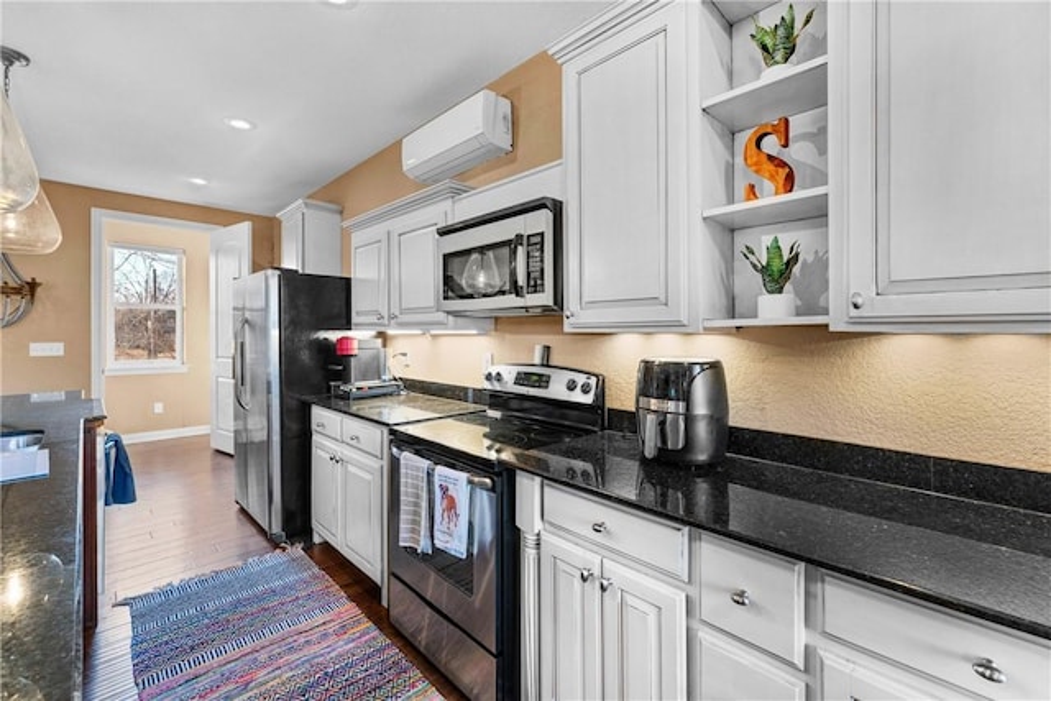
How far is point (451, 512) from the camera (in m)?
1.832
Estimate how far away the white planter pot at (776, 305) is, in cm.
144.8
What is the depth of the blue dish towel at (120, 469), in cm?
263.9
